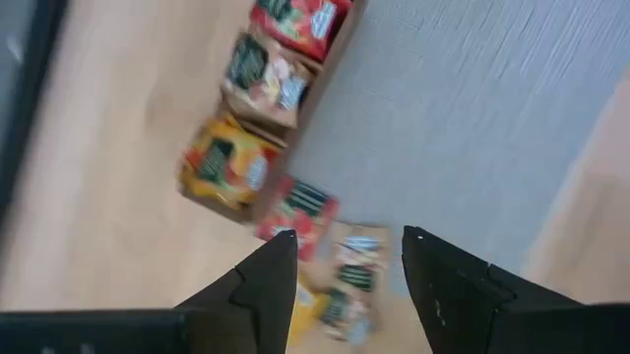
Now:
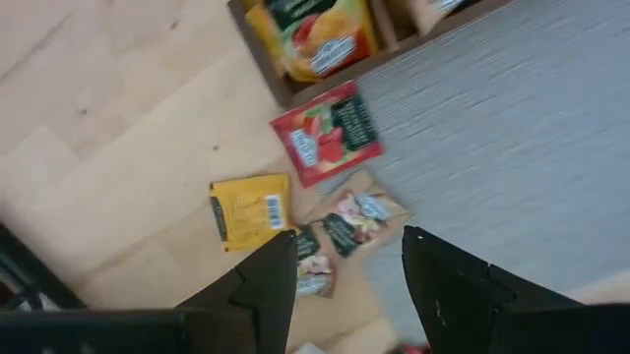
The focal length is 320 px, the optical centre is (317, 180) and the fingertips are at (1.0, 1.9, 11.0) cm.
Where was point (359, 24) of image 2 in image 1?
[259, 144]
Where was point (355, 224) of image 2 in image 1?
[359, 263]
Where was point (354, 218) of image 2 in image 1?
[355, 259]
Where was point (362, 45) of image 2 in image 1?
[270, 153]
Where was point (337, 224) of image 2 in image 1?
[346, 271]
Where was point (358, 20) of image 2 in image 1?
[256, 143]
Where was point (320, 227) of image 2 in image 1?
[337, 281]
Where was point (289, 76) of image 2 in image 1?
[239, 202]
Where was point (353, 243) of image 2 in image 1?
[367, 277]
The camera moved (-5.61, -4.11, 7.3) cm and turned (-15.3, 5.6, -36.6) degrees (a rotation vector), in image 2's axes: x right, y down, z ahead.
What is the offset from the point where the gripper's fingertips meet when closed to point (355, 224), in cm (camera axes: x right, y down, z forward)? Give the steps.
In image 1: (359, 263)
Lens distortion: small
Without the rotation = (359, 263) rotated by (15.3, -5.6, 36.6) degrees = (299, 180)
Parallax in x = 299 - 355 = -56 px
Pixels from centre = 299 - 317 = -18 px
Depth = (focal length * move right - pixels from centre * move ahead) / parallax = (320 * (-5.61) - (-18) * 7.3) / (-56) = (-1795.2 - (-131.4)) / (-56) = -1663.8 / (-56) = 29.7 cm
Right of the camera = (x - centre x) * depth / focal length = (355 - 317) * 29.7 / 320 = 3.5 cm
Down from the camera = (y - centre y) * depth / focal length = (224 - 180) * 29.7 / 320 = 4.1 cm
Offset = (right, down, depth) - fingertips = (3.5, 4.1, 29.7) - (1.0, 1.9, 11.0) = (2.5, 2.2, 18.7) cm
If I closed now, would that point be between the fingertips? no
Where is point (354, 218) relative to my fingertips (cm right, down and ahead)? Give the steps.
In image 1: (355, 259)
Lens distortion: small
Without the rotation = (355, 259) rotated by (15.3, -5.6, 36.6) degrees = (298, 175)
Parallax in x = 298 - 354 = -56 px
Pixels from centre = 298 - 317 = -19 px
Depth = (focal length * move right - pixels from centre * move ahead) / parallax = (320 * (-5.61) - (-19) * 7.3) / (-56) = (-1795.2 - (-138.7)) / (-56) = -1656.5 / (-56) = 29.6 cm
Right of the camera = (x - centre x) * depth / focal length = (354 - 317) * 29.6 / 320 = 3.4 cm
Down from the camera = (y - centre y) * depth / focal length = (218 - 180) * 29.6 / 320 = 3.5 cm
Offset = (right, down, depth) - fingertips = (3.4, 3.5, 29.6) - (1.0, 1.9, 11.0) = (2.4, 1.6, 18.6) cm
If I closed now, would that point be between the fingertips? no
